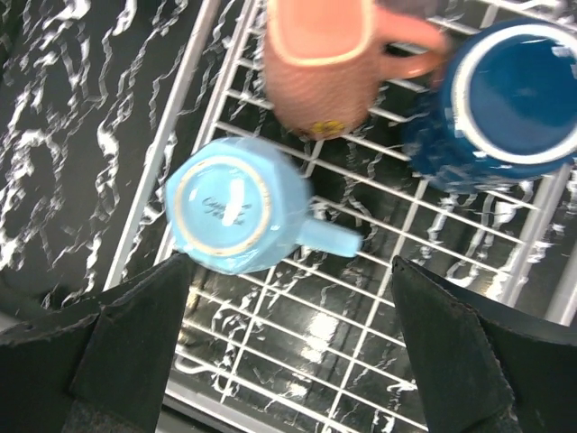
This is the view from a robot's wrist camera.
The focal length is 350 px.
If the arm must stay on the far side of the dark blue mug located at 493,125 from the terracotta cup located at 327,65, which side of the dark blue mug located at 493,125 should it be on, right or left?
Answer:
Right
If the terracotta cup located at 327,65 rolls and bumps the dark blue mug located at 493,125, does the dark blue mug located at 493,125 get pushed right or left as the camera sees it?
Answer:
Right
